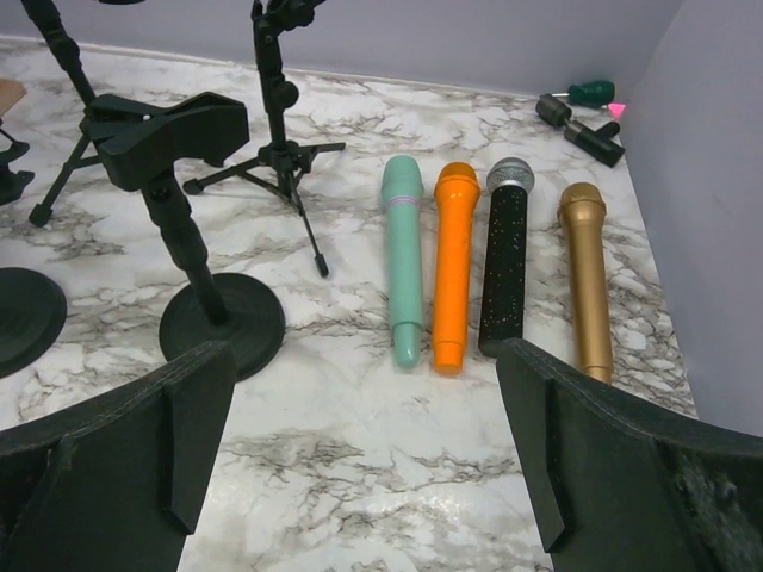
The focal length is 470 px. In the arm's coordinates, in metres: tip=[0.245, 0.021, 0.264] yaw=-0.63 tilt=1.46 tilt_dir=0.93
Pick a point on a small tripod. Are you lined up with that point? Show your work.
Small tripod: pixel (287, 157)
Going straight down, the gripper lands at: (356, 496)
Gap right in the image ≈ -0.075 m
Gap up in the image ≈ 0.292 m
Image right, in the arm's axes = (cos(yaw), sin(yaw)) = (cos(-0.63), sin(-0.63)) = (0.808, -0.589)
Image up, in the arm's axes = (-sin(yaw), cos(yaw)) = (0.589, 0.808)
Move = gap right × image right + gap up × image up = -0.075 × (0.808, -0.589) + 0.292 × (0.589, 0.808) = (0.111, 0.280) m
Goal = tip + move = (0.245, 0.021) + (0.111, 0.280) = (0.356, 0.301) m
Distance to move = √(0.111² + 0.280²) = 0.301 m
Lined up (within 0.02 m)? 0.301 ≥ 0.02, so no
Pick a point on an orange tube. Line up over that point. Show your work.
Orange tube: pixel (457, 191)
Going straight down, the gripper lands at: (356, 496)
Gap right in the image ≈ 0.097 m
Gap up in the image ≈ 0.288 m
Image right, in the arm's axes = (cos(yaw), sin(yaw)) = (cos(-0.63), sin(-0.63)) = (0.808, -0.589)
Image up, in the arm's axes = (-sin(yaw), cos(yaw)) = (0.589, 0.808)
Move = gap right × image right + gap up × image up = 0.097 × (0.808, -0.589) + 0.288 × (0.589, 0.808) = (0.248, 0.176) m
Goal = tip + move = (0.245, 0.021) + (0.248, 0.176) = (0.493, 0.197) m
Distance to move = √(0.248² + 0.176²) = 0.304 m
Lined up already (within 0.02 m)? 0.304 ≥ 0.02, so no
